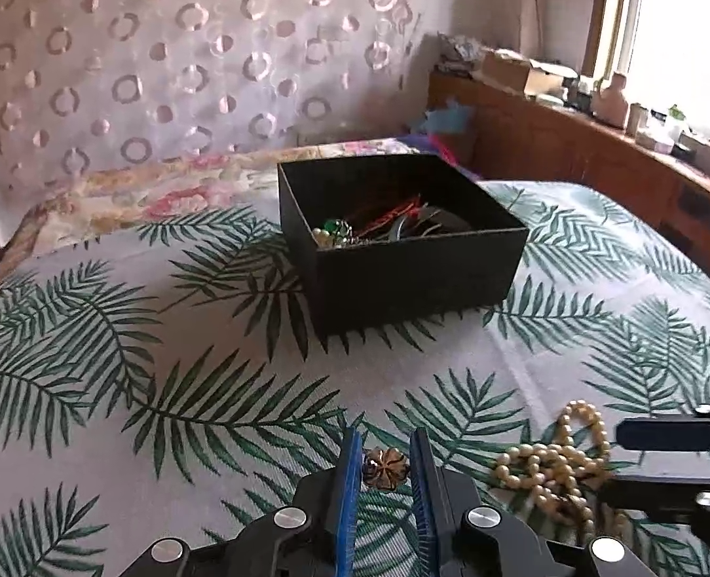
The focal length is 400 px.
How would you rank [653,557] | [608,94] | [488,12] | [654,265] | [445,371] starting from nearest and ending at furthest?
[653,557] → [445,371] → [654,265] → [608,94] → [488,12]

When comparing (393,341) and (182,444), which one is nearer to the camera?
(182,444)

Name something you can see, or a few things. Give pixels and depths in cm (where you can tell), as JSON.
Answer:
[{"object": "cluttered wooden shelf", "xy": [617, 137], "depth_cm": 115.5}, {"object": "pearl necklace", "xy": [558, 465]}, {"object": "small brown-gold flower brooch", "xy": [386, 468], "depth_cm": 11.8}, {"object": "black open box", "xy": [420, 281], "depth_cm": 22.0}]

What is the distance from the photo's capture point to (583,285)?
0.279 metres

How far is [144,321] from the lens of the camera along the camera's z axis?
230mm

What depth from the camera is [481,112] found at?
179.1 cm

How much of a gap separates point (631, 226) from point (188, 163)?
1.308 meters

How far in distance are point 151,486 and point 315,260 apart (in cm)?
13.1

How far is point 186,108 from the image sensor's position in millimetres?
1732

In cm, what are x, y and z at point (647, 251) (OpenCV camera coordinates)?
(30.3, -4.9, 34.1)

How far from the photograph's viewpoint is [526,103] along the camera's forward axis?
1512mm

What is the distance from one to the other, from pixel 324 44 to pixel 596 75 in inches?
53.55

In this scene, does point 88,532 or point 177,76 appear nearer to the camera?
point 88,532

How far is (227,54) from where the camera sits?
1.660 metres

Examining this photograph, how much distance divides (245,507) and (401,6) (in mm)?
2307

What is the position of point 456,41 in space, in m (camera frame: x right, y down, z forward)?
(0.524, -1.394, 1.888)

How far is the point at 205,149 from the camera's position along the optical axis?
1900 millimetres

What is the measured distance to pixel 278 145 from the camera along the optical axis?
2.043 metres
